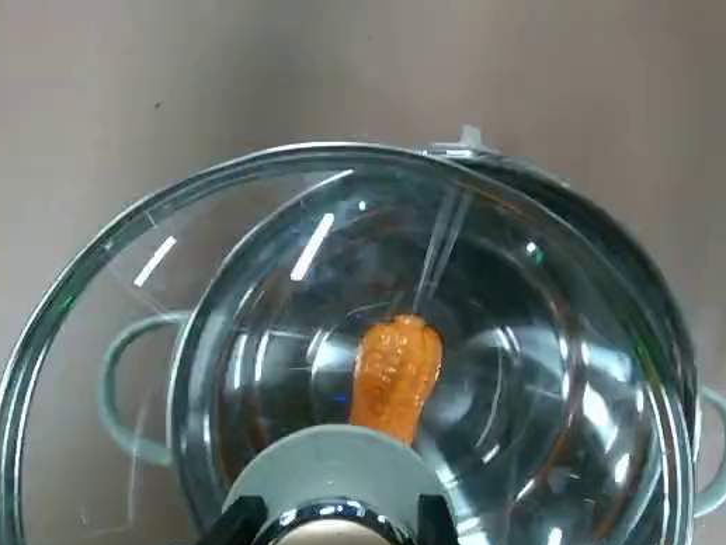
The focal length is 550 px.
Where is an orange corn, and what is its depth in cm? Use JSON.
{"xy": [400, 350], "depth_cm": 27.7}
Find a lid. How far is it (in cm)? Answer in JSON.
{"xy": [298, 287], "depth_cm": 25.1}
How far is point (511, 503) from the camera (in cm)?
27.5
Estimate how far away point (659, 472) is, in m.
0.198
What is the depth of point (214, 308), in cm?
23.2
